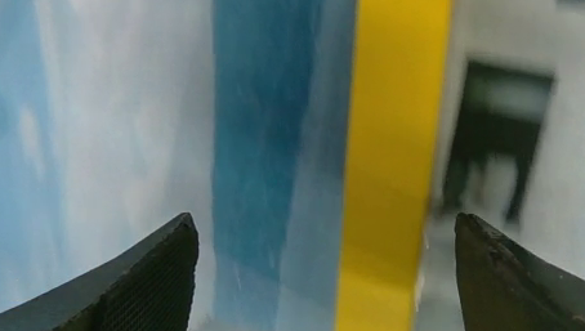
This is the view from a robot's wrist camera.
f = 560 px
Prompt: Report the depth value at the point at (211, 39). In cm, please.
Response: Depth: 16.1 cm.

Prompt: At what distance from the camera does the point at (309, 321) appear in cm?
Response: About 18.0 cm.

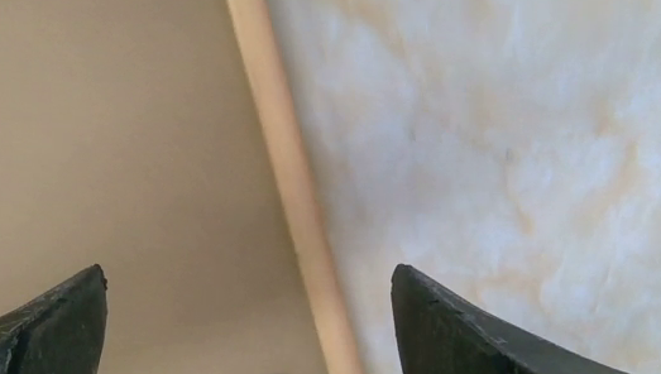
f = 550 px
Prompt: Report the depth value at the point at (632, 258). In cm, please.
Response: Depth: 27.9 cm.

Prompt: At what distance from the camera does the point at (466, 19) appear in cm?
Response: About 25.5 cm.

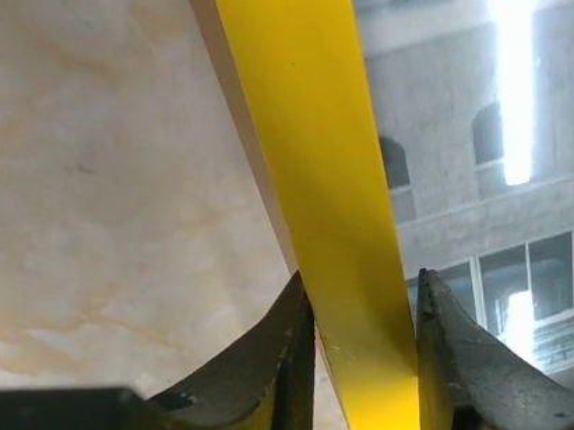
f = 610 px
Prompt: Report the depth value at the point at (205, 384). In cm, please.
Response: Depth: 8.5 cm.

Prompt: At what distance from the camera does the point at (423, 76) appear in cm?
Response: About 16.5 cm.

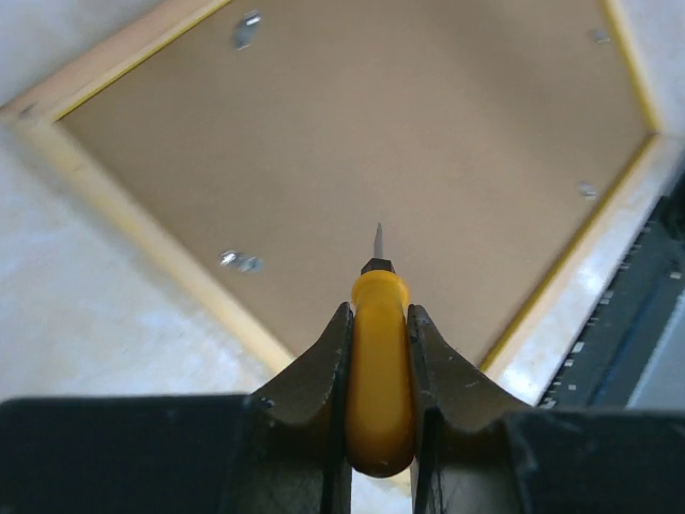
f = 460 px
Prompt: Report the depth value at the point at (153, 388). In cm, please.
Response: Depth: 26.9 cm.

Prompt: At what distance from the camera does the point at (438, 273) appear in cm?
Response: About 34.2 cm.

